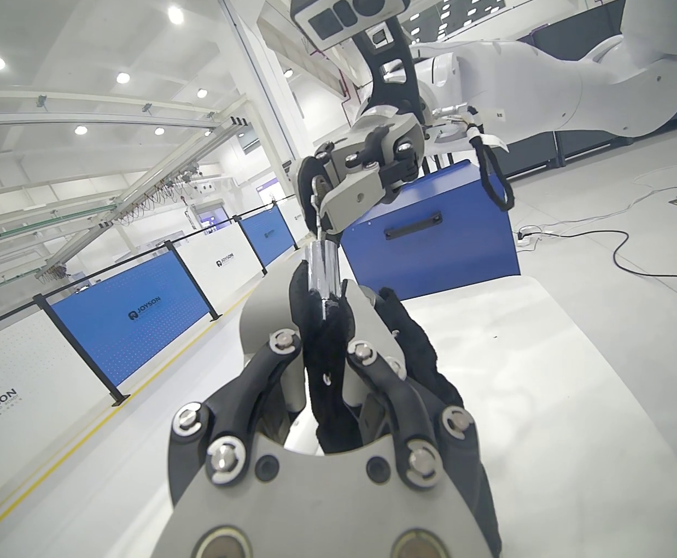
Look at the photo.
measured depth of point (378, 344) - 10 centimetres.
measured depth of point (133, 299) - 266 centimetres.
measured depth of point (57, 452) - 181 centimetres.
measured depth of point (502, 306) - 50 centimetres.
measured depth of point (108, 331) - 236 centimetres.
measured depth of point (140, 221) - 516 centimetres.
estimated depth of point (583, 263) - 155 centimetres.
direct distance point (133, 299)–point (140, 221) - 346 centimetres.
